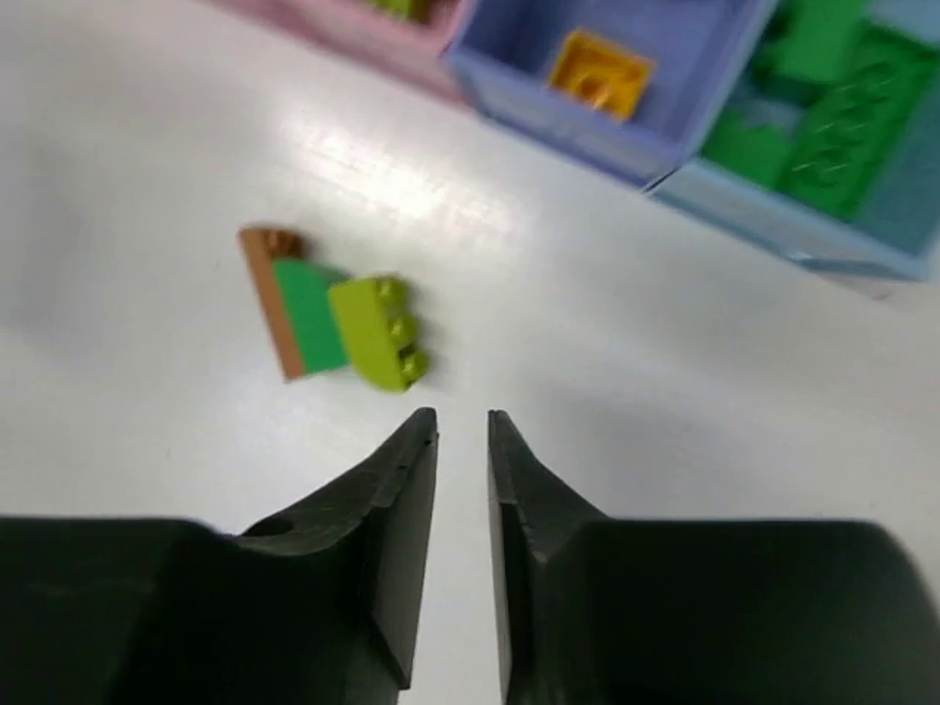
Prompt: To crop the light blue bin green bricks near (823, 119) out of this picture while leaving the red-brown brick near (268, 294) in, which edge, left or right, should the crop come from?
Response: right

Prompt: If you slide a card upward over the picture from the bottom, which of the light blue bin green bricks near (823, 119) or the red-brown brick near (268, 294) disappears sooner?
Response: the red-brown brick

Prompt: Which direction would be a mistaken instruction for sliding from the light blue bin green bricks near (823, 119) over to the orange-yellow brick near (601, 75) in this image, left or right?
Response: right

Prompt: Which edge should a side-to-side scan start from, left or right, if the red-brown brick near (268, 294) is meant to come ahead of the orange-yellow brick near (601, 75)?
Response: left

